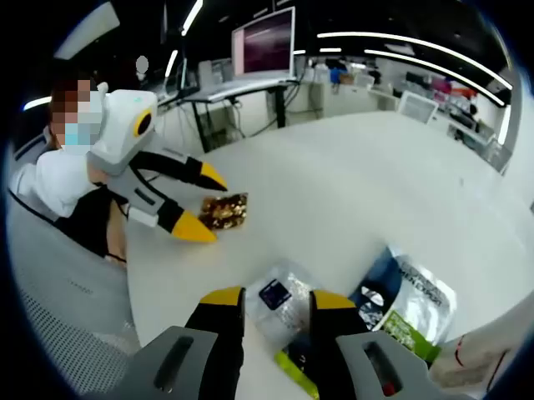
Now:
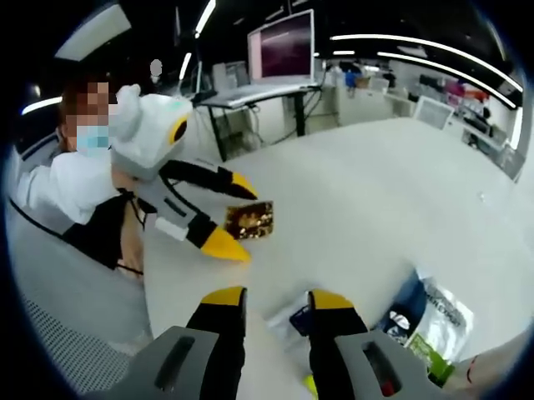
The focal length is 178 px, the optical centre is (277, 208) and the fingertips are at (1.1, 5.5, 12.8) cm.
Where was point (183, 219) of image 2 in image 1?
[153, 207]
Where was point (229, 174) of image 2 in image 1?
[199, 164]
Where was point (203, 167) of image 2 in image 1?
[171, 158]
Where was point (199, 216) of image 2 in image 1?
[167, 202]
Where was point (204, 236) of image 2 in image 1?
[173, 221]
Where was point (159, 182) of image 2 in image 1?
[130, 173]
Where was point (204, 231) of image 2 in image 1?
[173, 216]
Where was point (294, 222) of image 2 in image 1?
[267, 209]
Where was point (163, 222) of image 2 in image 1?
[134, 211]
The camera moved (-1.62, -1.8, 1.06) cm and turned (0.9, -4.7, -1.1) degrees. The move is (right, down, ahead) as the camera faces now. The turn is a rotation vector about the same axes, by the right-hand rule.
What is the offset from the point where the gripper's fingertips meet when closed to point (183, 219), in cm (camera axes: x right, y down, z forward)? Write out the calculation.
Match in image 1: (153, 207)
Lens distortion: too large to triangulate
Depth by eye ~ 14.6 cm
Right of the camera ~ -8.6 cm
Down from the camera ~ 1.0 cm
From the fingertips = (right, down, depth) - fingertips = (-8.6, 1.0, 14.6) - (1.1, 5.5, 12.8) = (-9.7, -4.5, 1.8) cm
Between the fingers? no
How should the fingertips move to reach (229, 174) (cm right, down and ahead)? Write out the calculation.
Match in image 1: (199, 164)
Lens distortion: too large to triangulate
Depth by eye ~ 21.6 cm
Right of the camera ~ -6.2 cm
Down from the camera ~ -4.3 cm
From the fingertips = (right, down, depth) - fingertips = (-6.2, -4.3, 21.6) - (1.1, 5.5, 12.8) = (-7.3, -9.8, 8.8) cm
Between the fingers? no
